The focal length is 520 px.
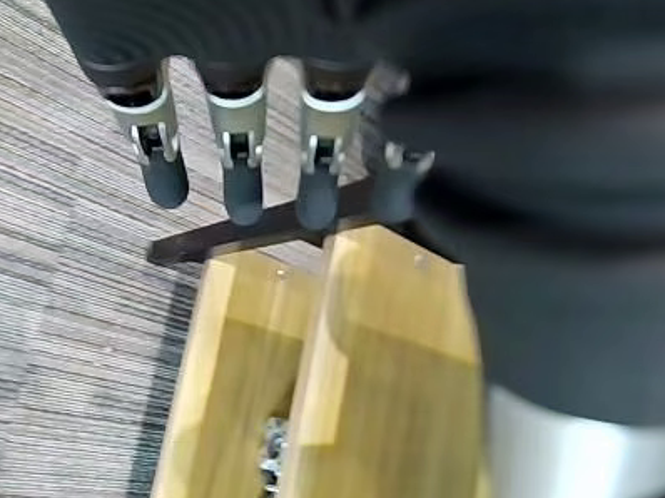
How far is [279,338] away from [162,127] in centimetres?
40.0

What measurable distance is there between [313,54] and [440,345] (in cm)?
34.4

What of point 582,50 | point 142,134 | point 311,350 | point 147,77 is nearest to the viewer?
point 582,50

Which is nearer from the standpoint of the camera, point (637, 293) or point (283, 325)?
point (637, 293)

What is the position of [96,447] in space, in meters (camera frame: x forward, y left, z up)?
(0.508, 0.243, -0.203)

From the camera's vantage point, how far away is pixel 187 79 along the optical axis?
608 mm

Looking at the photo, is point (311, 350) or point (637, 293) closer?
point (637, 293)

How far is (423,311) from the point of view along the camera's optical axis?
1.297 feet

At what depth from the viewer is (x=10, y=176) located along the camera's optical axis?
1.600ft

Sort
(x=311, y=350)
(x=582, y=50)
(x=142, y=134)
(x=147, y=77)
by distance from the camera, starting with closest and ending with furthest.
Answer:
(x=582, y=50) → (x=147, y=77) → (x=142, y=134) → (x=311, y=350)

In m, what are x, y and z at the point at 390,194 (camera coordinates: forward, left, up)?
(0.145, -0.016, 0.015)

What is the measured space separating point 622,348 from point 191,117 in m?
0.606

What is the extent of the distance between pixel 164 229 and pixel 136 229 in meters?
0.031

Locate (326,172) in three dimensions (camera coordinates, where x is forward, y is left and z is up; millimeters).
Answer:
(157, 2, 22)

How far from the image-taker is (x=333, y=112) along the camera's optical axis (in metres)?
0.131

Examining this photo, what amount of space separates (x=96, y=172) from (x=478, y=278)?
54.3 centimetres

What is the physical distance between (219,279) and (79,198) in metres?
0.167

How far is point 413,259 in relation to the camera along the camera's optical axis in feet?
1.281

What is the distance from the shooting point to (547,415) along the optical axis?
6.2cm

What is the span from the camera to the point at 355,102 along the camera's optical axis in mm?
127

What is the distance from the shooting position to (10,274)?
1.572 feet

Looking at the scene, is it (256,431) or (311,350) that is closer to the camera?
(311,350)

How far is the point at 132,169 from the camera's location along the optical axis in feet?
1.835
